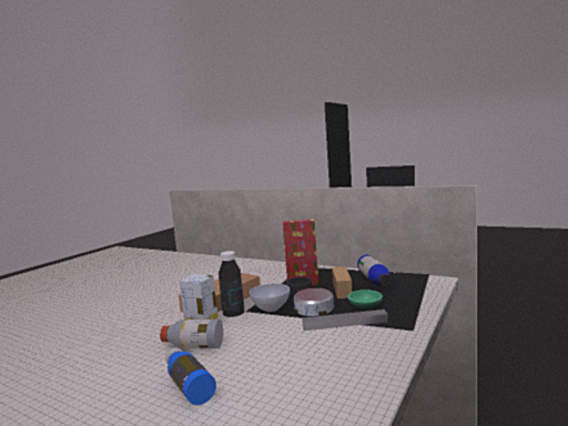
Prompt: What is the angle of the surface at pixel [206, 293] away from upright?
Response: 1 degree

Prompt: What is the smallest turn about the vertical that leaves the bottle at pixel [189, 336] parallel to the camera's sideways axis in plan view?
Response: 9 degrees

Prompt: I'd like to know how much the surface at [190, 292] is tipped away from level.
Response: 90 degrees

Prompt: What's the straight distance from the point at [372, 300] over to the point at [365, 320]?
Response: 119 mm

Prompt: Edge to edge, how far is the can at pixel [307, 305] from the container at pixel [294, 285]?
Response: 42 mm

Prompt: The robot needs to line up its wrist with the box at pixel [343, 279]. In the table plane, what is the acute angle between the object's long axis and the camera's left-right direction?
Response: 89 degrees

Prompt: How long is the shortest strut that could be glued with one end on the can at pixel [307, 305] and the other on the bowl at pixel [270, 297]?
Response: 13 mm

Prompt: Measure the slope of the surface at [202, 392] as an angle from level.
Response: 90 degrees

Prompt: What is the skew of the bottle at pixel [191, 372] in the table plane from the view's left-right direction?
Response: 56 degrees

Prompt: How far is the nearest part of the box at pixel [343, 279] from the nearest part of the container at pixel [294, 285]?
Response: 56 mm

